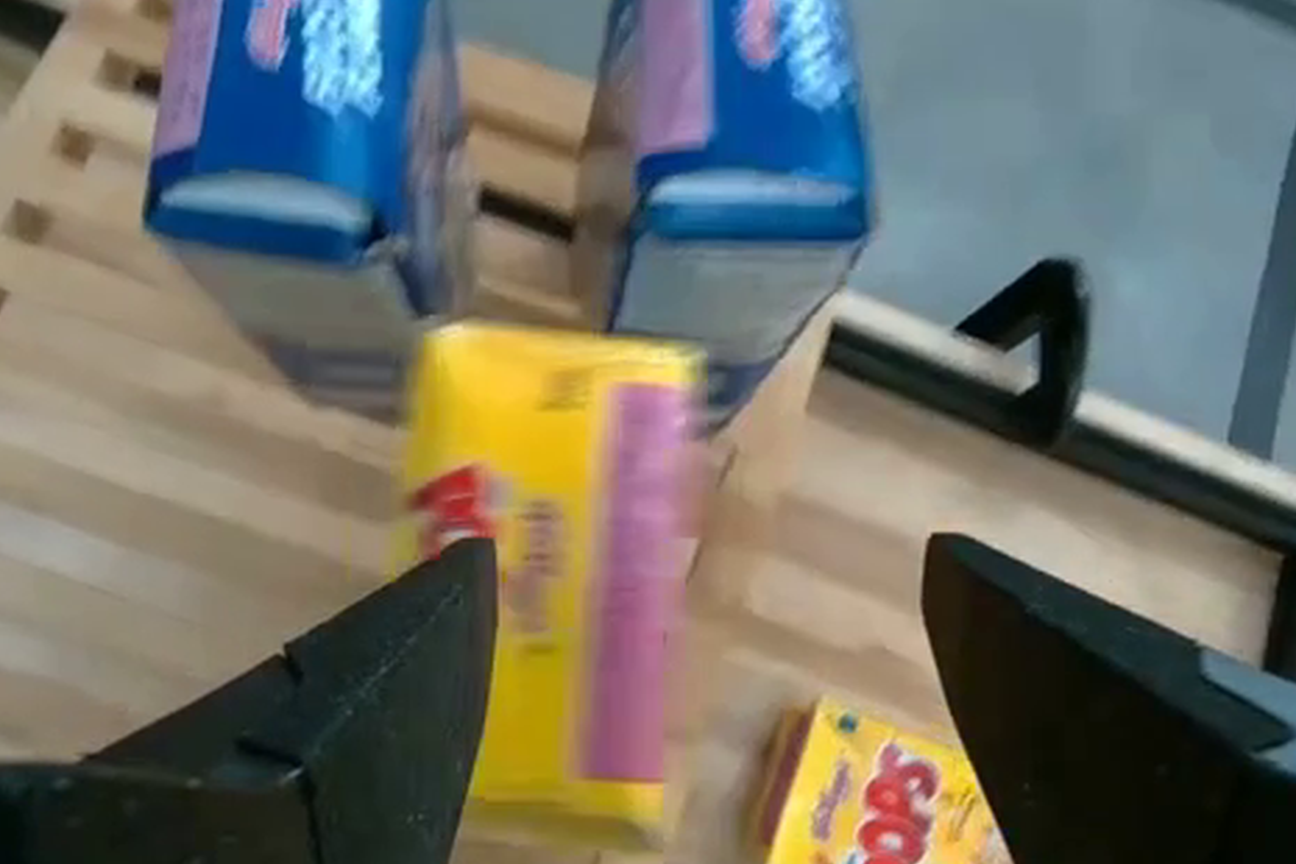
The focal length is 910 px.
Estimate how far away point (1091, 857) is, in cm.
7.4
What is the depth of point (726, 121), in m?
0.14
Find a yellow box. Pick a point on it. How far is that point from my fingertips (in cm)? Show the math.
Where the fingertips would meet: pixel (719, 572), depth ≈ 10.9 cm
Yellow box: pixel (550, 569), depth ≈ 12.1 cm
Ahead = object depth − fingertip depth = 12.1 − 10.9 = 1.2 cm
Right of the fingertips ≈ -2.1 cm
Down from the fingertips ≈ 0.2 cm
Total distance = √(ahead² + right² + down²) = √(1.2² + (-2.1)² + 0.2²) = 2.4 cm
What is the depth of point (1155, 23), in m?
1.52
